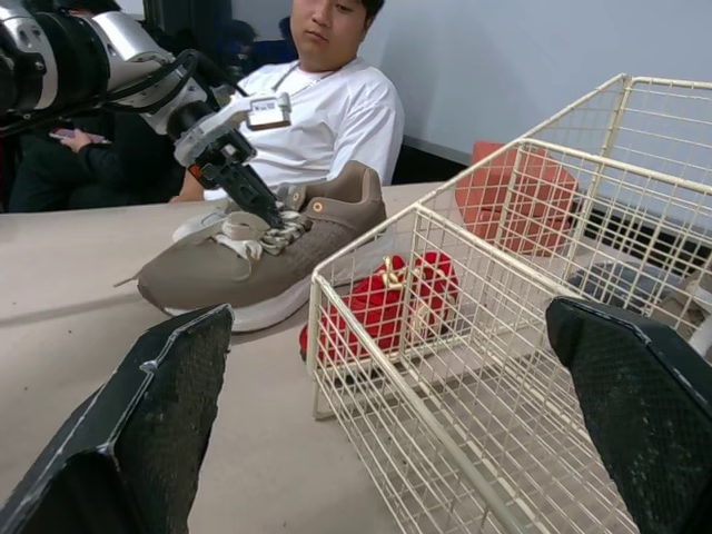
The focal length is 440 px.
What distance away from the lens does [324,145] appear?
90.5cm

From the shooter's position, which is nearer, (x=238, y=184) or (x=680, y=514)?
(x=680, y=514)

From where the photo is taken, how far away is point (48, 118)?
29.1cm

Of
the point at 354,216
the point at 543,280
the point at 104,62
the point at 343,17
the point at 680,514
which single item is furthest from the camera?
the point at 343,17

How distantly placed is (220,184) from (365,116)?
0.549 m

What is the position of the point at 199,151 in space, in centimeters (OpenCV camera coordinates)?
(-13.2, -10.0, 36.7)

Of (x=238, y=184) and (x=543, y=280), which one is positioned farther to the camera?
(x=238, y=184)

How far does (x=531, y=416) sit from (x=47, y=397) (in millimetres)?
325

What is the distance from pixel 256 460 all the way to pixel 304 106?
78.3cm

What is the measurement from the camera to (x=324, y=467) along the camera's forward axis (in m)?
0.254

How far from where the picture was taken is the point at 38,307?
37.4 centimetres

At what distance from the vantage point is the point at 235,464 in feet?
0.824

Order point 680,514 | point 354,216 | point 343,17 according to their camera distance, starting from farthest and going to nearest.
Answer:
point 343,17, point 354,216, point 680,514

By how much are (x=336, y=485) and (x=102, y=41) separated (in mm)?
328

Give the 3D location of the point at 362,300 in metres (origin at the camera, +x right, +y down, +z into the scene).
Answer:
(0.005, 0.024, 0.329)

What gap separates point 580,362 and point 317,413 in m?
0.227

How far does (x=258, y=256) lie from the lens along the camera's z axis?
1.168 ft

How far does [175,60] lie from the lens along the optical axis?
1.098 ft

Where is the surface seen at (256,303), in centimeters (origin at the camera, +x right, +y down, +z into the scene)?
(-8.3, 2.8, 36.4)

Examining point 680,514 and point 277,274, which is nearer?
point 680,514

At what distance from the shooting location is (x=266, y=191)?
386mm

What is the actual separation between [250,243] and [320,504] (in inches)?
8.04

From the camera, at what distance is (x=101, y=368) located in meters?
0.313
